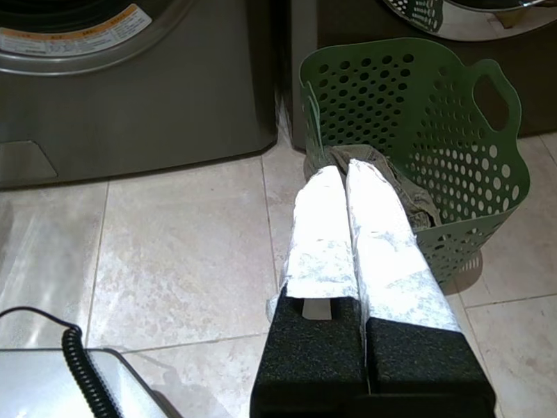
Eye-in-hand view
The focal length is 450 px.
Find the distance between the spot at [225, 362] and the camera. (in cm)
approximately 78.9 cm
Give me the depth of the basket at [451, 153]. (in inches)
approximately 31.6 in
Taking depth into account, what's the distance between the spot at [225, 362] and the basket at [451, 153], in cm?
approximately 55.1 cm
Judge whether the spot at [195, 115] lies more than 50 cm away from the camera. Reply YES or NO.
YES
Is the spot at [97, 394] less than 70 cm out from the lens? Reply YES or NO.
YES
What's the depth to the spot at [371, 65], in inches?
approximately 31.7 in
